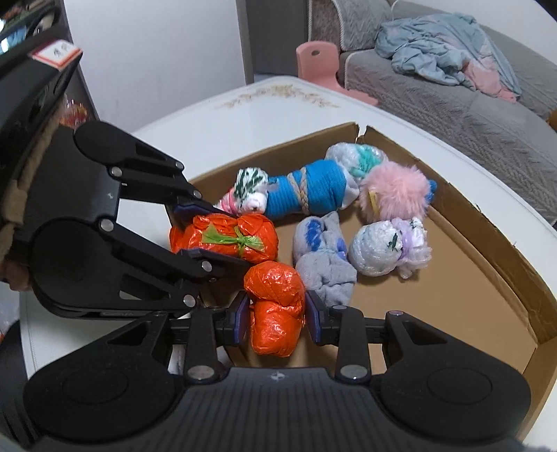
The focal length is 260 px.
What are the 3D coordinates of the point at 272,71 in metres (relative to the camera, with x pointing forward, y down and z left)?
(1.901, -1.435, 0.030)

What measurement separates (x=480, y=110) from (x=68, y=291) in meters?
1.142

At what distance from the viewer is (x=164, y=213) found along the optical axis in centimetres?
27.1

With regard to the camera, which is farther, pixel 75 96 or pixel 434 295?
pixel 75 96

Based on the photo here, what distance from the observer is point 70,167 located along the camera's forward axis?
0.340ft

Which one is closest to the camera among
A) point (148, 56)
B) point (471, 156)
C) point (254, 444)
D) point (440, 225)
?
point (254, 444)

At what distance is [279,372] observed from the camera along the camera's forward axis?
58mm

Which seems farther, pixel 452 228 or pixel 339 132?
pixel 339 132

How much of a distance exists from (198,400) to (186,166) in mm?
321

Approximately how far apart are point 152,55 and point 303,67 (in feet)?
2.304

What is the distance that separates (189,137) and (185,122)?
0.214 feet

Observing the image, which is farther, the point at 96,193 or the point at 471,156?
the point at 471,156

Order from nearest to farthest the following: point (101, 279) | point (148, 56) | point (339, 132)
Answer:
point (101, 279) < point (339, 132) < point (148, 56)

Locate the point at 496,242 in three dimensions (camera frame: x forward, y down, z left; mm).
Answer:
(171, 4, -199)

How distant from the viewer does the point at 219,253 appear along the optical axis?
0.546ft

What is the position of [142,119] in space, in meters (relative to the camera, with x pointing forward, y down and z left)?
(1.063, -0.588, 0.657)

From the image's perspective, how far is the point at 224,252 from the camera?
170mm

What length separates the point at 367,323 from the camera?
9.0 cm

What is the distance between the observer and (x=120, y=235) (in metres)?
0.113

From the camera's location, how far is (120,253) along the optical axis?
116 millimetres

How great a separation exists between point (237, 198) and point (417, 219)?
0.145m

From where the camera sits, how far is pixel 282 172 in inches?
10.03

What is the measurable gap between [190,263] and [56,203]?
81 mm
